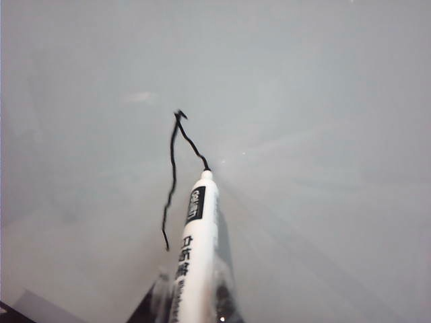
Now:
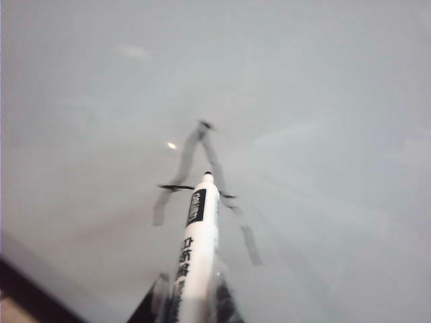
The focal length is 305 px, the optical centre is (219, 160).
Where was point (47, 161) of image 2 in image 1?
[52, 218]
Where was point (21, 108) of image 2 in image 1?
[17, 171]
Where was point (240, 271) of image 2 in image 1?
[269, 281]
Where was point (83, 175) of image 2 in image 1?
[85, 220]
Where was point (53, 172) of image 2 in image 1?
[61, 227]
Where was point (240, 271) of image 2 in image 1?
[269, 282]
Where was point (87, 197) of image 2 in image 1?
[96, 243]
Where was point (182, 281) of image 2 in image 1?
on the gripper
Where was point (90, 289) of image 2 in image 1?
out of view
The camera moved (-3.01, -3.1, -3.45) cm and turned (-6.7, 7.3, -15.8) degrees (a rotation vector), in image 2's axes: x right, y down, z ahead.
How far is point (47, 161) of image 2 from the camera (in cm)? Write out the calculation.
Same point in image 1: (52, 218)
Lens distortion: small
Without the rotation = (52, 218) rotated by (6.7, -7.3, 15.8) degrees = (-6, 129)
Shift in x = -6 - 47 = -53 px
Pixels from centre = -6 - 219 = -225 px
Depth = (focal length · move right - pixels from centre · move ahead) / shift = (305 · (-3.01) - (-225) · (-3.45)) / (-53) = (-918.05 - 776.25) / (-53) = -1694.3 / (-53) = 32.0 cm
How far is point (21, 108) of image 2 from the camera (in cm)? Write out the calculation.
Same point in image 1: (17, 171)
Lens distortion: small
Without the rotation = (17, 171) rotated by (6.7, -7.3, 15.8) degrees = (-37, 67)
Shift in x = -37 - 21 = -58 px
Pixels from centre = -37 - 219 = -256 px
Depth = (focal length · move right - pixels from centre · move ahead) / shift = (305 · (-3.01) - (-256) · (-3.45)) / (-58) = (-918.05 - 883.2) / (-58) = -1801.25 / (-58) = 31.1 cm
